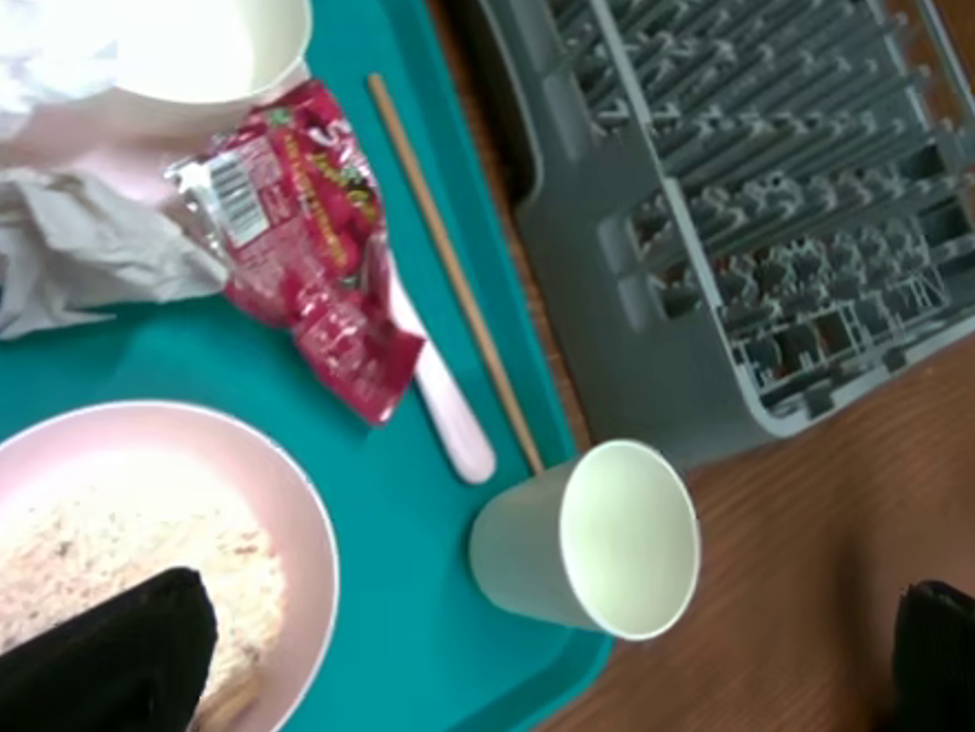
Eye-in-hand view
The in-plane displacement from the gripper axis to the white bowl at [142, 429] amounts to 138 mm left and 56 mm down.
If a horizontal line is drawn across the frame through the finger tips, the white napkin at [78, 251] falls above it.
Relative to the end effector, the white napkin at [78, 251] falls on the left.
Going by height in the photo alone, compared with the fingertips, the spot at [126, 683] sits lower.
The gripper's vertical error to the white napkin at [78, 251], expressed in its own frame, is 4 mm up.
